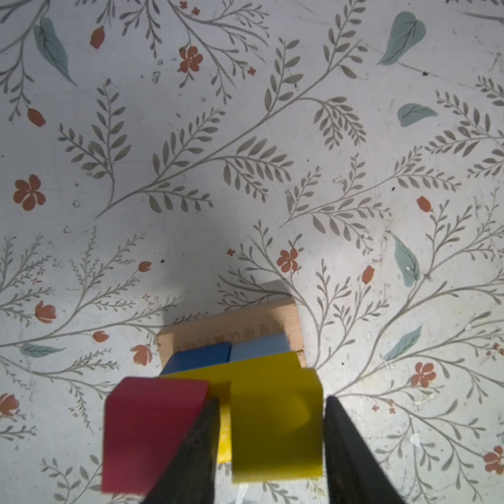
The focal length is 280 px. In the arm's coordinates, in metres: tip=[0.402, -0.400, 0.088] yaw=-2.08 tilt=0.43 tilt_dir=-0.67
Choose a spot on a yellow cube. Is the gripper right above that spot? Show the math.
Yellow cube: at (275, 431)
Spot straight below the gripper: (269, 416)
Gap right in the image ≈ 0.001 m
Gap up in the image ≈ -0.003 m
Image right, in the arm's axes = (cos(yaw), sin(yaw)) = (cos(-2.08), sin(-2.08)) = (-0.487, -0.873)
Image up, in the arm's axes = (-sin(yaw), cos(yaw)) = (0.873, -0.487)
Move = gap right × image right + gap up × image up = 0.001 × (-0.487, -0.873) + (-0.003) × (0.873, -0.487) = (-0.003, 0.001) m
Target = tip + move = (0.402, -0.400) + (-0.003, 0.001) = (0.399, -0.399) m
Length of the move = √((-0.003)² + 0.001²) = 0.003 m
Lined up (within 0.02 m)? 0.003 < 0.02, so yes
